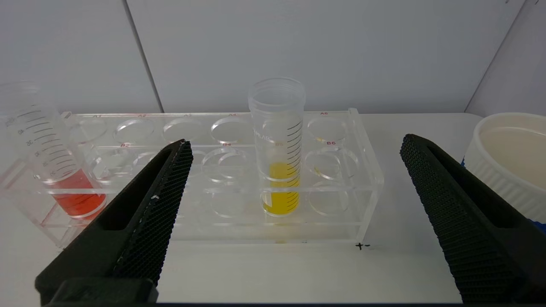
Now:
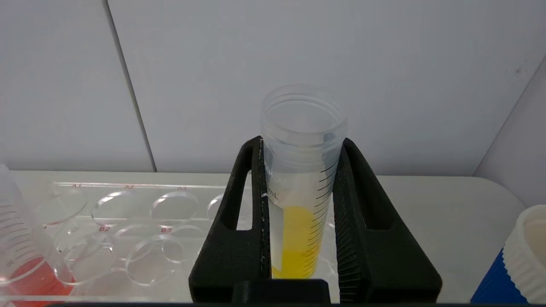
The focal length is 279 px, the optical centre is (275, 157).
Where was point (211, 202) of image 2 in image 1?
[213, 125]
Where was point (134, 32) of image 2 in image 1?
out of view
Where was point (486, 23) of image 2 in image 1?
out of view
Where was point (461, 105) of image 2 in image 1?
[452, 36]
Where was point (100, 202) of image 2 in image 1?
[118, 128]
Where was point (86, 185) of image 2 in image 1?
[105, 115]
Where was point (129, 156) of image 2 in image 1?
[141, 90]
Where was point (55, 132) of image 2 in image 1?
[74, 66]
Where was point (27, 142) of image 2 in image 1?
[50, 76]
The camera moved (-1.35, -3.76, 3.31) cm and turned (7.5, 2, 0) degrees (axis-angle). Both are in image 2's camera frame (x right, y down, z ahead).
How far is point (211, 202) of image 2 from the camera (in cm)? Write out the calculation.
In image 1: (213, 125)
Lens distortion: small
With the camera's turn undone = (213, 125) rotated by (-7.5, -2, 0) degrees = (203, 162)
Parallax in y = 162 - 202 = -40 px
Pixels from centre = 162 - 157 = 5 px
Depth = (focal length * move down - pixels from centre * move ahead) / parallax = (279 * (-3.76) - 5 * 3.31) / (-40) = (-1049.04 - 16.55) / (-40) = -1065.59 / (-40) = 26.6 cm
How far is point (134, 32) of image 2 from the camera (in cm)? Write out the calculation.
In image 1: out of view, so can't triangulate
Depth by eye ≈ 24.0 cm
